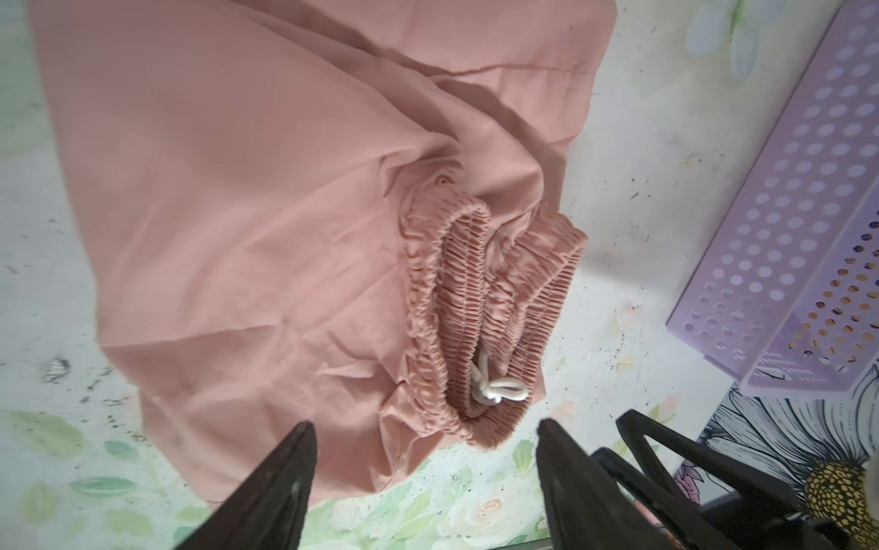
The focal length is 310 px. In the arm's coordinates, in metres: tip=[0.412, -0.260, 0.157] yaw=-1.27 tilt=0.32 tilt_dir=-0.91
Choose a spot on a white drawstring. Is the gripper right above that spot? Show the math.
White drawstring: pixel (497, 393)
Spot straight below the gripper: (371, 286)
Error right in the picture ≈ 0.068 m
Error up in the picture ≈ -0.055 m
Picture right, in the arm's axes = (cos(yaw), sin(yaw)) = (cos(-1.27), sin(-1.27)) = (0.296, -0.955)
Picture up, in the arm's axes = (-sin(yaw), cos(yaw)) = (0.955, 0.296)
Move = error right × picture right + error up × picture up = 0.068 × (0.296, -0.955) + (-0.055) × (0.955, 0.296) = (-0.032, -0.081) m
Goal = tip + move = (0.412, -0.260) + (-0.032, -0.081) = (0.380, -0.341) m
Distance to move = √((-0.032)² + (-0.081)²) = 0.087 m
Lined up (within 0.02 m)? 0.087 ≥ 0.02, so no
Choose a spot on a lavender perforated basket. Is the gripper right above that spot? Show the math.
Lavender perforated basket: pixel (784, 239)
Spot straight below the gripper: (371, 286)
Error right in the picture ≈ 0.357 m
Error up in the picture ≈ 0.007 m
Picture right, in the arm's axes = (cos(yaw), sin(yaw)) = (cos(-1.27), sin(-1.27)) = (0.296, -0.955)
Picture up, in the arm's axes = (-sin(yaw), cos(yaw)) = (0.955, 0.296)
Move = error right × picture right + error up × picture up = 0.357 × (0.296, -0.955) + 0.007 × (0.955, 0.296) = (0.112, -0.339) m
Goal = tip + move = (0.412, -0.260) + (0.112, -0.339) = (0.524, -0.599) m
Distance to move = √(0.112² + (-0.339)²) = 0.357 m
Lined up (within 0.02 m)? 0.357 ≥ 0.02, so no
